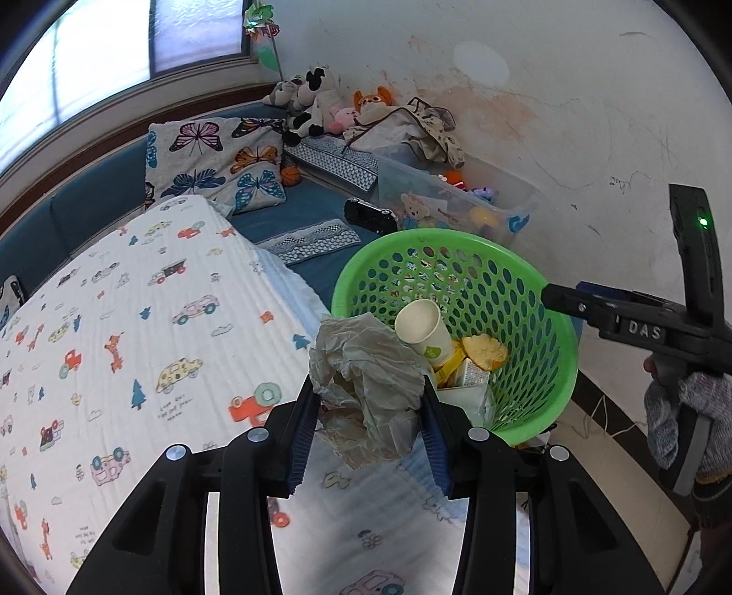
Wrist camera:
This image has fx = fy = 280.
If a torch held at the camera lights two identical objects, which ends up lit more weakly, the white paper cup or the grey-white paper wad? The white paper cup
If the true camera distance of the grey-white paper wad were mistakenly recorded as the distance of the white paper cup, would the recorded value for the white paper cup be too high or too low? Too low
Suppose someone pokes the green perforated basket at pixel (484, 288) so it slides left in the picture; does it go toward the centre or away from the centre of the frame? Toward the centre
